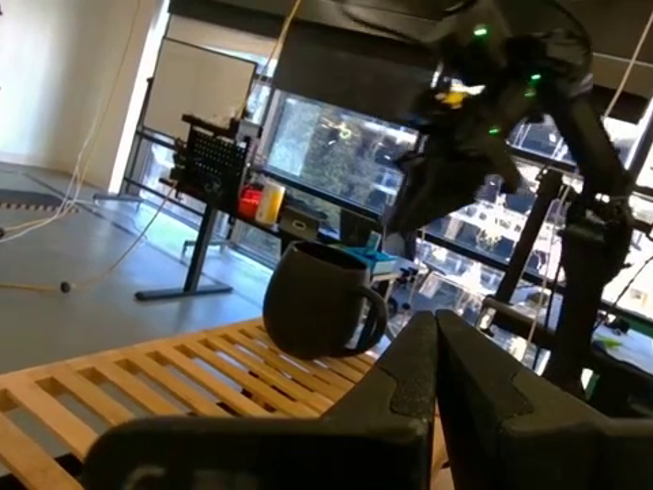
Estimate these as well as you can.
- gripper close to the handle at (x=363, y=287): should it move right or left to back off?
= right
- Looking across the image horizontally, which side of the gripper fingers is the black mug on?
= left
